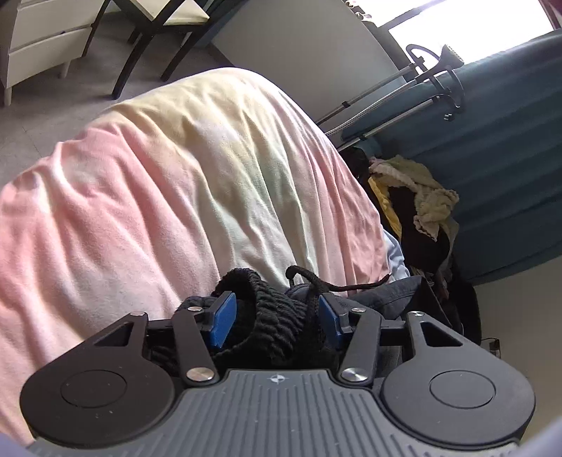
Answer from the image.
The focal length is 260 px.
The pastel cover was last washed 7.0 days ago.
Query: How far does the pink-and-cream blanket at (158, 183) lie from the point of view of this shot?
Result: 20.1 centimetres.
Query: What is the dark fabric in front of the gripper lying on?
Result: It is lying on a soft pastel blanket or cover.
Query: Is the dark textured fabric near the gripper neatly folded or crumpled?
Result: It is crumpled in a loose heap.
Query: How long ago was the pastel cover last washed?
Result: It was last washed 7.0 days ago.
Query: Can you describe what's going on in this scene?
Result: A black gripper with blue pads is held over dark, crumpled fabric on a pink, cream and pale yellow cover. Part of a chair with dark legs and some pale furniture stand on a grey floor at the upper left. More bundled fabric lies toward the right, with a bright window area at the top.
